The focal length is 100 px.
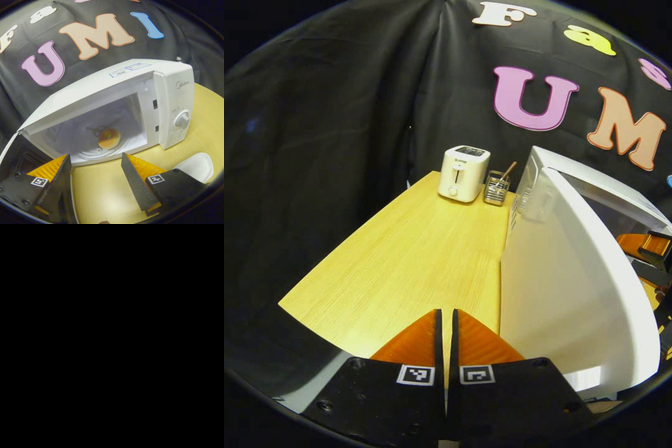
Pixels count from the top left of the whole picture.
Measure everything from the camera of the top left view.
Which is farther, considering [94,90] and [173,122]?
[173,122]

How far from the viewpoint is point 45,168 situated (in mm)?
78

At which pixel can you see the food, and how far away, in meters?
[109, 138], 0.335 meters

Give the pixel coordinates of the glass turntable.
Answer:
(94, 146)

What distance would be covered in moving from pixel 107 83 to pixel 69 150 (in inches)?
12.64

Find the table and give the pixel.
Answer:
(212, 124)

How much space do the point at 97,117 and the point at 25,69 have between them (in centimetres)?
64.1

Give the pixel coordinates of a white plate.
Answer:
(198,166)

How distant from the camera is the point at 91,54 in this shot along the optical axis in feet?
1.54

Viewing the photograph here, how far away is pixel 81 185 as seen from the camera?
0.24m

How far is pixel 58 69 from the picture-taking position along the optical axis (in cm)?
49.1

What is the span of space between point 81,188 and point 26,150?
0.750 feet

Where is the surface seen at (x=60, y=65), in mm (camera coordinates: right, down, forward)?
(-294, -326, 478)

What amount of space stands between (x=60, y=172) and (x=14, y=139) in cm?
15.9

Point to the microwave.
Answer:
(112,102)

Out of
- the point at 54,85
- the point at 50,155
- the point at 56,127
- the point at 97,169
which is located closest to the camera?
the point at 50,155

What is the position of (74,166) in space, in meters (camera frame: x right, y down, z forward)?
(-0.138, 0.246, 0.315)

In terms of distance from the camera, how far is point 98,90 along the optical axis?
15.9 cm

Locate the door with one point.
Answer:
(2, 158)

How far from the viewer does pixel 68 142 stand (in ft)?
1.20

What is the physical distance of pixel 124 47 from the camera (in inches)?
18.46

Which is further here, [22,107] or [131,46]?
[22,107]

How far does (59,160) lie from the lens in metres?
0.11
